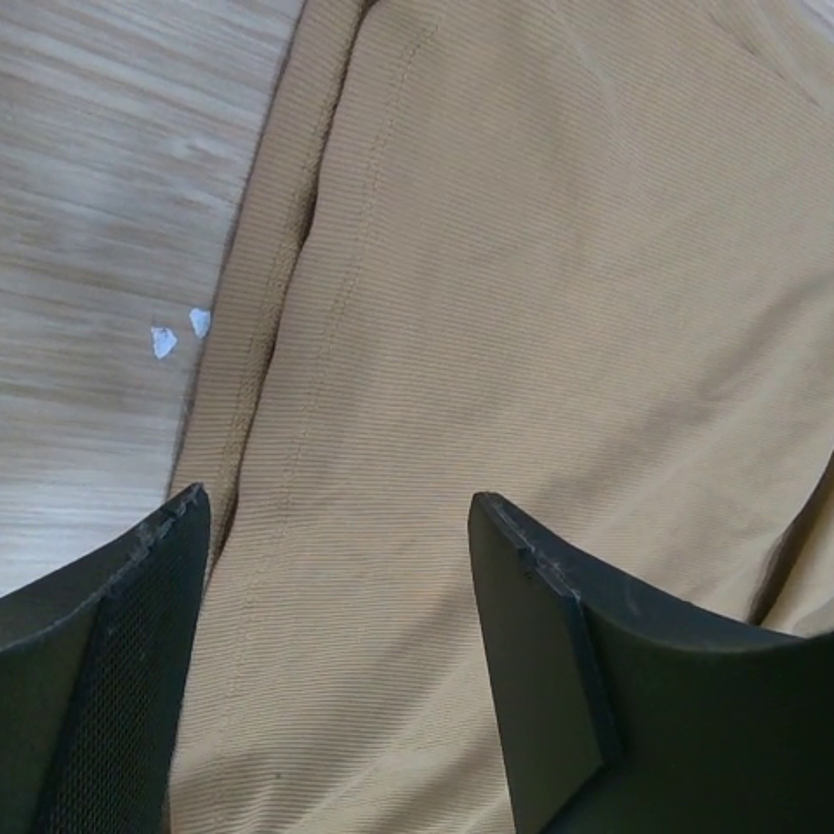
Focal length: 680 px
Prompt: Is the closest approach of the TCP's axis to the cloth at (572,256) within 5cm?
Response: No

Prompt: Robot, how far forward along the tool axis is the cloth at (572,256) from your fingertips? (Unit: cm) Just the number.
Response: 9.8

